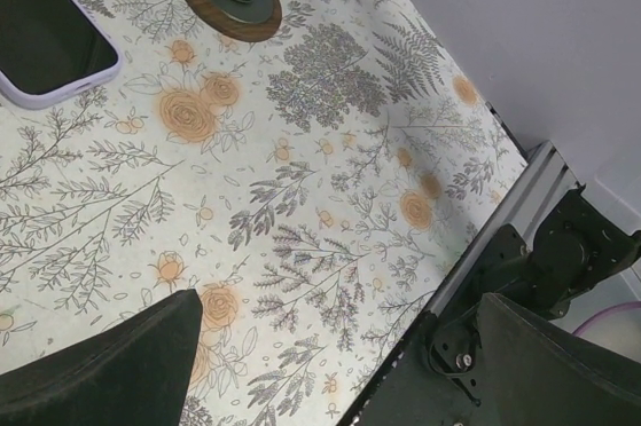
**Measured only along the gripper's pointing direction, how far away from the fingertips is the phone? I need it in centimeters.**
21.4 centimetres more.

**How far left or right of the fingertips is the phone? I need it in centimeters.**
Looks like 20.6 centimetres to the left.

